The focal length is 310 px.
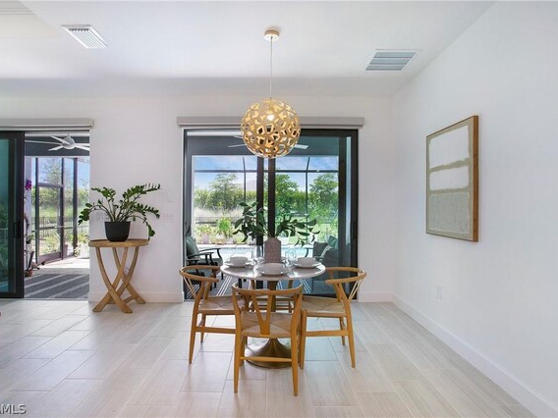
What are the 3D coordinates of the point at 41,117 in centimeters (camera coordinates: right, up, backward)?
(-325, 126, -420)

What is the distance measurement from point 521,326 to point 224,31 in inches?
121

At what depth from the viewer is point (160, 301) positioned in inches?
165

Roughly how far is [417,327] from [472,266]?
1095 millimetres

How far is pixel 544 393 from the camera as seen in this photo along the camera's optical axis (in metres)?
1.89

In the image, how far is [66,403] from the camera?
198 cm

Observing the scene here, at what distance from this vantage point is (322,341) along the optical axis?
9.80ft

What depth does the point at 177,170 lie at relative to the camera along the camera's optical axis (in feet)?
13.8

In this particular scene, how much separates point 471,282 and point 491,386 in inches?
29.4

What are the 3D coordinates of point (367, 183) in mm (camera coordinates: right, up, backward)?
(1194, 339, -4271)

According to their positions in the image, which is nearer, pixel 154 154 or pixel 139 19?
pixel 139 19

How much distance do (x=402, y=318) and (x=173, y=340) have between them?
250cm

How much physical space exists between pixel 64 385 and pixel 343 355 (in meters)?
2.13

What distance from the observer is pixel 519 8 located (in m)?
2.10

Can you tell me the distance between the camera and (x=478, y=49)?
2.51m

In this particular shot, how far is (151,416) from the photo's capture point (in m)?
1.86

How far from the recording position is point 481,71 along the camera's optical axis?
248cm

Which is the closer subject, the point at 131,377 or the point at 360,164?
the point at 131,377

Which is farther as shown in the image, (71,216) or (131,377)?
(71,216)

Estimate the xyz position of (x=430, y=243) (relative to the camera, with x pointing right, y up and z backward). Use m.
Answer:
(1.56, -0.36, -3.28)

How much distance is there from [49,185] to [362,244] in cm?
734

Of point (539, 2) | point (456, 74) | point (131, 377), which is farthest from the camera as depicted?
point (456, 74)

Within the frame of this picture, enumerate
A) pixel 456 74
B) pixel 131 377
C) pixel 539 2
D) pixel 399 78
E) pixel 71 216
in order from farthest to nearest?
pixel 71 216, pixel 399 78, pixel 456 74, pixel 131 377, pixel 539 2
